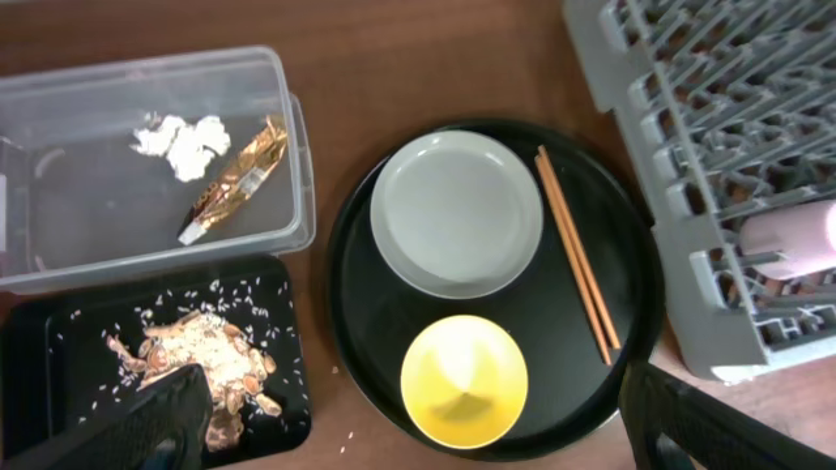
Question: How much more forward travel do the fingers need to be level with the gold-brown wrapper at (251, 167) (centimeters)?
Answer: ~36.6 cm.

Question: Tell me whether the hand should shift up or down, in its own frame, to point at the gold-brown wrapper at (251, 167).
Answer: Down.

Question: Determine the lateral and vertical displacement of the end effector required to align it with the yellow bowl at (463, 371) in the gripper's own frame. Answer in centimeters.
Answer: Right 4.6 cm and down 24.6 cm.

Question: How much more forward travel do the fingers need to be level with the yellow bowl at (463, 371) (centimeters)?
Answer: ~26.2 cm.

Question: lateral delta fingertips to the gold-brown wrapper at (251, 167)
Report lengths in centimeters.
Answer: Left 17.9 cm.

